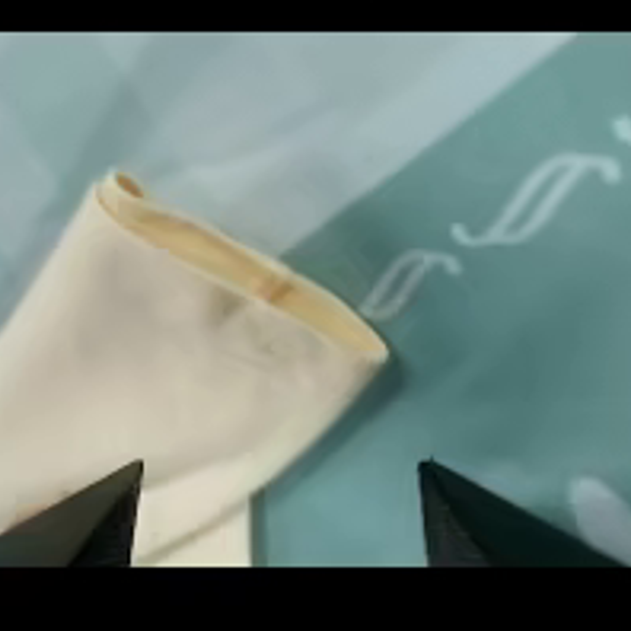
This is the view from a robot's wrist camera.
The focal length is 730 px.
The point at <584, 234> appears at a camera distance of 153 millimetres.
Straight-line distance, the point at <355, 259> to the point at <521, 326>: 42 millimetres.
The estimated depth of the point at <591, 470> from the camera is 175 millimetres.
